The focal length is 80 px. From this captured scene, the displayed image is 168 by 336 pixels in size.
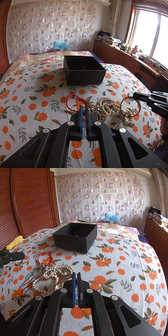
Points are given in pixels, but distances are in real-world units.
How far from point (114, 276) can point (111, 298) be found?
12.7 cm

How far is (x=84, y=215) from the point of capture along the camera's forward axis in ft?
6.666

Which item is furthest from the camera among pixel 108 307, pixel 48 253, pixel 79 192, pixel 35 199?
pixel 79 192

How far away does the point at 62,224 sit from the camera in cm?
134.4

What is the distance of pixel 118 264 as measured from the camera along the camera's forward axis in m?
0.209

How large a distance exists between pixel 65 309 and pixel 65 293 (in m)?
0.085

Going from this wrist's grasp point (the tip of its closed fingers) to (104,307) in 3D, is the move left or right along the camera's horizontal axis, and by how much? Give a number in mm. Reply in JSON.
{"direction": "right", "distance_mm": 29}

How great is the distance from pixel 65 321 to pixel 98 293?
0.099 m

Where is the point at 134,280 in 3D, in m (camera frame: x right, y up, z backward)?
(0.131, -0.070, -0.163)

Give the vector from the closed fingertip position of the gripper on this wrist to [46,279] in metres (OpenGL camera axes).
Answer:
(-0.082, -0.027, -0.047)

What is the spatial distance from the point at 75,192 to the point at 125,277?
225.1 cm

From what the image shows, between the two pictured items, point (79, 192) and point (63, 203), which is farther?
point (63, 203)

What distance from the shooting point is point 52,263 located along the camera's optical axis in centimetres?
22.1

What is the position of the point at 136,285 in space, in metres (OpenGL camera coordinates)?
(0.132, -0.078, -0.151)

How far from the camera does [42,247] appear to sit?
293mm

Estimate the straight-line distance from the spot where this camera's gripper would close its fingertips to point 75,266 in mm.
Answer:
85

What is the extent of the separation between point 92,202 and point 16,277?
6.967 feet

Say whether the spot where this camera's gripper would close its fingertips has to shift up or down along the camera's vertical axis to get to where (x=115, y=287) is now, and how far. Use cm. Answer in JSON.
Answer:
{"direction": "down", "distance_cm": 3.6}

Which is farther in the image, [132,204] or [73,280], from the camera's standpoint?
[132,204]

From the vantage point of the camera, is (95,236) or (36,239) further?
(36,239)

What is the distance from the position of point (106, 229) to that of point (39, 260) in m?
1.146

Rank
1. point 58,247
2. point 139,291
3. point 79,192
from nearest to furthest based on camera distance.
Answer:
point 139,291 < point 58,247 < point 79,192

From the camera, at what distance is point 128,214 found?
63.62 inches

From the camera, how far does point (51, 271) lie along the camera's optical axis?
17.8cm

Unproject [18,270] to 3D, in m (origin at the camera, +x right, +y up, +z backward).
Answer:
(-0.214, -0.060, -0.193)

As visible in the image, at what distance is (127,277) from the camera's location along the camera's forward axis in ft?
0.568

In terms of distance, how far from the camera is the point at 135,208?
1.442m
